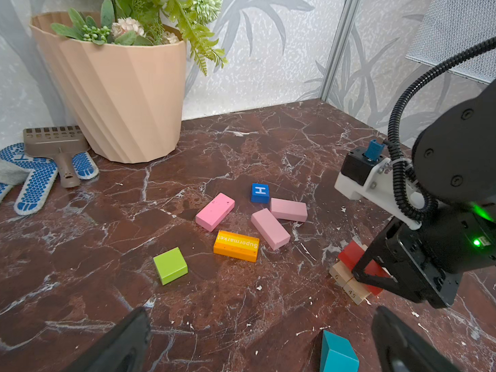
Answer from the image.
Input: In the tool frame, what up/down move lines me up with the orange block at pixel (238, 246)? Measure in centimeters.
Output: The up/down offset of the orange block at pixel (238, 246) from the tool axis, in gripper coordinates, is 11.2 cm down.
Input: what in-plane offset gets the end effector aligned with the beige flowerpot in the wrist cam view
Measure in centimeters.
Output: Aligning the claw with the beige flowerpot in the tool frame takes 18.3 cm to the left and 6.6 cm up.
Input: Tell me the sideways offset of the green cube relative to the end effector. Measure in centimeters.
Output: Compared with the fingertips, the green cube sits off to the side by 10.5 cm to the left.
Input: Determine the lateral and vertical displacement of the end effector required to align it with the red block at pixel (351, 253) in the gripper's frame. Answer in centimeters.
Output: The in-plane displacement from the gripper axis to the red block at pixel (351, 253) amounts to 12.0 cm to the right and 11.5 cm down.
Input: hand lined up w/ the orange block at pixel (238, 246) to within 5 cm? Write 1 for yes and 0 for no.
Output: 0
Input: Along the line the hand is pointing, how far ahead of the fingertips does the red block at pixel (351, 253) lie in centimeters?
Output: In the pointing direction, the distance still to close between the jaws and the red block at pixel (351, 253) is 16.6 cm.
